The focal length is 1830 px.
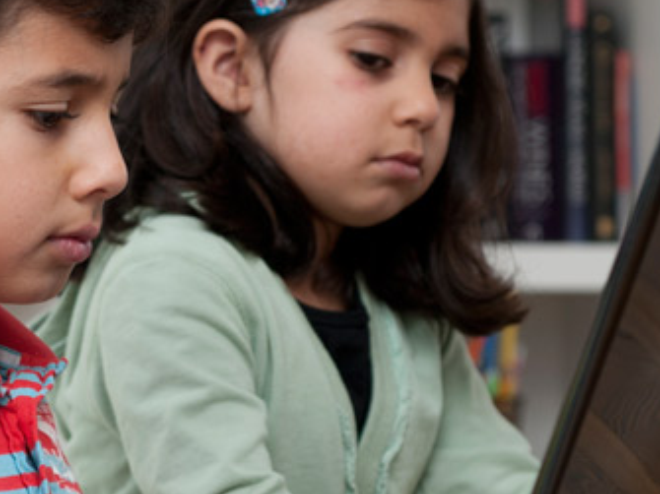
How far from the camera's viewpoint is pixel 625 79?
2336 mm

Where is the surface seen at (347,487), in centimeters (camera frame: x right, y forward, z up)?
(1, 151, -20)

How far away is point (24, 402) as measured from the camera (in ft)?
3.41

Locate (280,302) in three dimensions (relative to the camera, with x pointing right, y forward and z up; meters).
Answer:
(-0.04, 1.47, -0.04)

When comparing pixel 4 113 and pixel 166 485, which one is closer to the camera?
pixel 4 113

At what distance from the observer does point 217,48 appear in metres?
1.55

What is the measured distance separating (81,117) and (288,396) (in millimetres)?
491

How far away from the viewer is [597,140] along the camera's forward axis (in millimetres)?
2329

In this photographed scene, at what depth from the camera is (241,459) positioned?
128 cm

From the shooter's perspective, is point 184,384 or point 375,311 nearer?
point 184,384

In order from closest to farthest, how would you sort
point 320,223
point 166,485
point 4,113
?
point 4,113, point 166,485, point 320,223

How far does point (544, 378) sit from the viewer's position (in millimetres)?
2520

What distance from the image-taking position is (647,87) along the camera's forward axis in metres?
2.32

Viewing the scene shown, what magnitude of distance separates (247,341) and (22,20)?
1.51 ft

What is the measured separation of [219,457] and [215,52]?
412mm

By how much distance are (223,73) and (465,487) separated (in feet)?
1.37

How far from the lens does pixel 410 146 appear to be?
1497 millimetres

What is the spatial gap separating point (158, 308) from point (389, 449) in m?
0.28

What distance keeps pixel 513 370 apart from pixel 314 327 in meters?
0.90

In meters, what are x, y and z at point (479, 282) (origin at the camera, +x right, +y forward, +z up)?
(0.13, 1.65, -0.03)

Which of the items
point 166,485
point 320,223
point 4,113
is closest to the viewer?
point 4,113

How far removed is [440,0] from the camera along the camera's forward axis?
152 cm

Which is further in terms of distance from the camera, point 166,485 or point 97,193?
point 166,485
